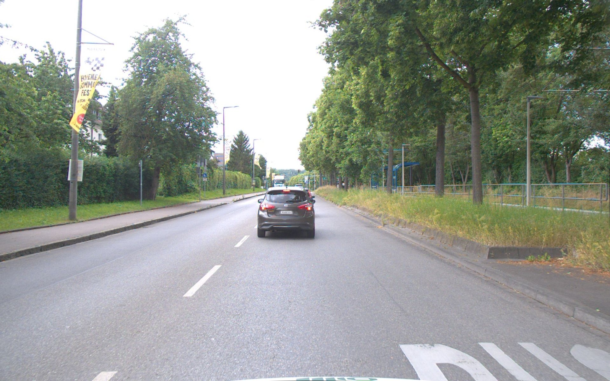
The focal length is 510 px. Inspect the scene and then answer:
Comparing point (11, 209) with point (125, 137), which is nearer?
point (11, 209)

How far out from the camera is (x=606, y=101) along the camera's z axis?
988cm

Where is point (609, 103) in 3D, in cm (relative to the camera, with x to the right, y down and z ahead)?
(584, -156, 999)

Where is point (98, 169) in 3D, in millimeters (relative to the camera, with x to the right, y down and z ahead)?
(-12711, -1019, 30889)

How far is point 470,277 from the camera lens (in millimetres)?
9138

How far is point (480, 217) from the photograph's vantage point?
12.1 m

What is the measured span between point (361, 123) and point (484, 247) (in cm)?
1534

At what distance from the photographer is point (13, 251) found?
12.1 meters

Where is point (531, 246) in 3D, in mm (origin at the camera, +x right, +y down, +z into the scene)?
(4627, 1182, 10737)

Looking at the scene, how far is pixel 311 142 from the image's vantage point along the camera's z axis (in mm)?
76001

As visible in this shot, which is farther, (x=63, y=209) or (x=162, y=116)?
(x=162, y=116)

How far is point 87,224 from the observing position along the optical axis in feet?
67.2

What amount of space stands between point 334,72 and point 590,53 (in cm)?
776

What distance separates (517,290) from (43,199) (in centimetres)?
2397

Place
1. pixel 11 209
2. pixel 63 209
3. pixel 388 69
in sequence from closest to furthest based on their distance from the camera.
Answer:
pixel 388 69 → pixel 11 209 → pixel 63 209

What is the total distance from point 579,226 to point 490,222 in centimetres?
178

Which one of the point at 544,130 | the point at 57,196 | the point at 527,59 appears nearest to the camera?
the point at 527,59

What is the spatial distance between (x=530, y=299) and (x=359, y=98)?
60.3 feet

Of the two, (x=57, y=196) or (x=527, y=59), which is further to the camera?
(x=57, y=196)

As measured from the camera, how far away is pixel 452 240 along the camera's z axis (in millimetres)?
12950

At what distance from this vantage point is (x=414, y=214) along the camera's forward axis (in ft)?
57.5

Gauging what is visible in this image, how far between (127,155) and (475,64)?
31.3m

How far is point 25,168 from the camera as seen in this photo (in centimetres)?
2341
